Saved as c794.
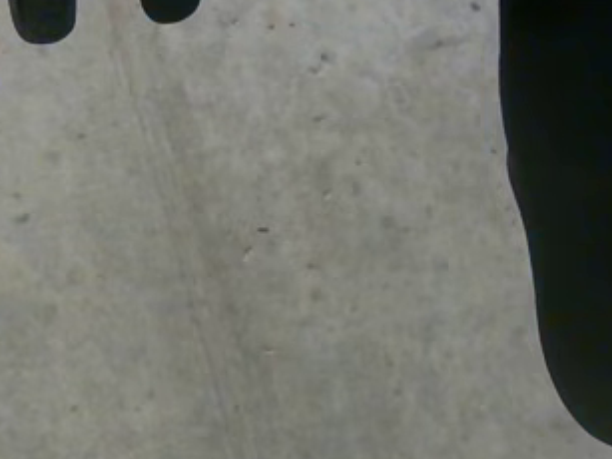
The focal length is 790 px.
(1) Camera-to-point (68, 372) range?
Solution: ~0.650 m
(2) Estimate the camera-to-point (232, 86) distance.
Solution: ~0.751 m
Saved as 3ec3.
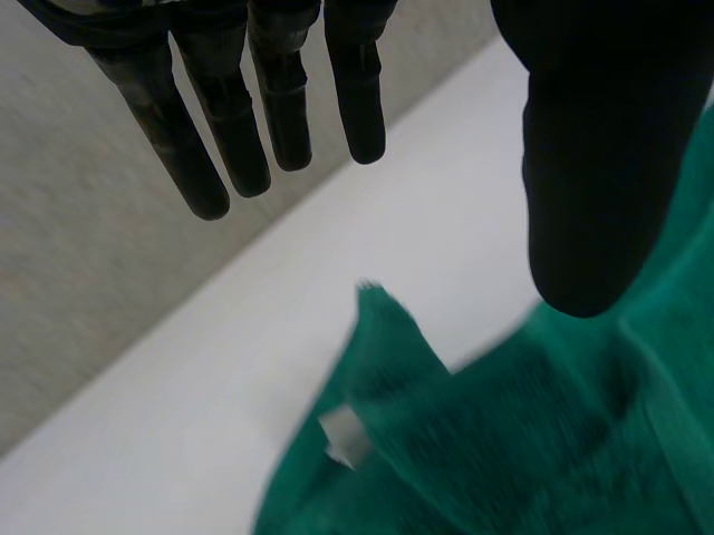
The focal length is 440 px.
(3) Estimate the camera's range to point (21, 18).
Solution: ~0.482 m
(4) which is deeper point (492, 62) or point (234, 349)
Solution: point (492, 62)
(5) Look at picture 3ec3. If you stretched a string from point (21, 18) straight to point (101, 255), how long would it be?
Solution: ~0.275 m
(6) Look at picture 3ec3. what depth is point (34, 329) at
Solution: ~0.535 m
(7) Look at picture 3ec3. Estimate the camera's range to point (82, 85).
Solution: ~0.520 m
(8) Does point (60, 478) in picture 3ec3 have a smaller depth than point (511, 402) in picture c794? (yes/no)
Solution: yes
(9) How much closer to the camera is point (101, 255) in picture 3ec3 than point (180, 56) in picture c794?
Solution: 0.177 m
